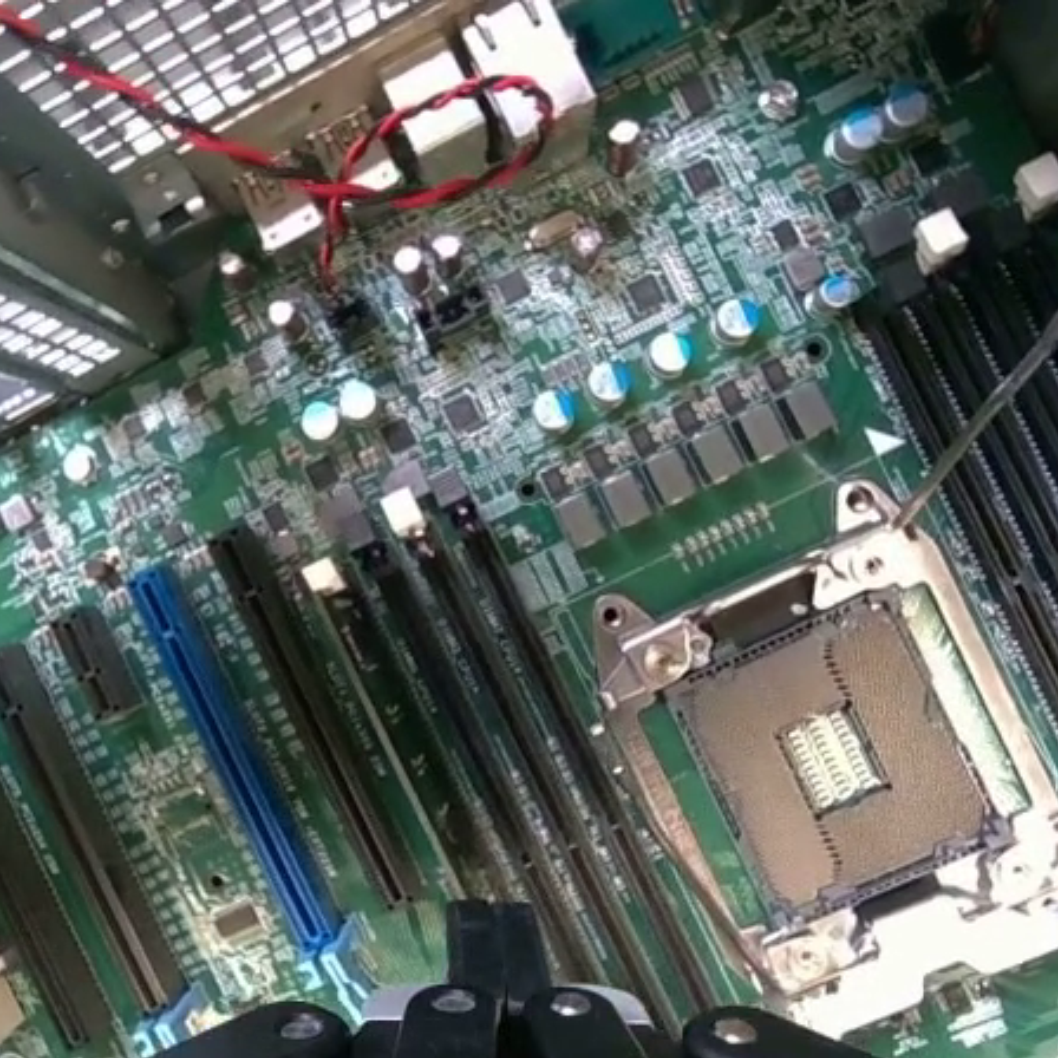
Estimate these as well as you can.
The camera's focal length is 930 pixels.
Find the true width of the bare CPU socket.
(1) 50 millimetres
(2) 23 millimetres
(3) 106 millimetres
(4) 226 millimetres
1
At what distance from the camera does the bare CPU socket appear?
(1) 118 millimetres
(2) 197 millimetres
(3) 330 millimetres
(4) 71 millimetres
2
